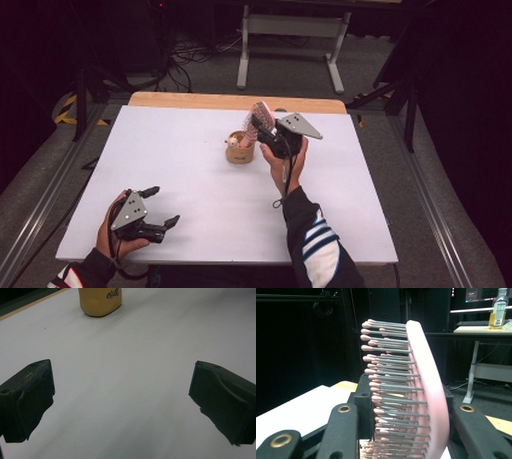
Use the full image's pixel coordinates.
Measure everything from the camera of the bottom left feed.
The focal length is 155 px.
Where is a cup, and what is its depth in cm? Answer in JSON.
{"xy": [99, 300], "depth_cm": 26.6}
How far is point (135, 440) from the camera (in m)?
0.126
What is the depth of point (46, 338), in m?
0.268
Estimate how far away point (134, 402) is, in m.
0.152
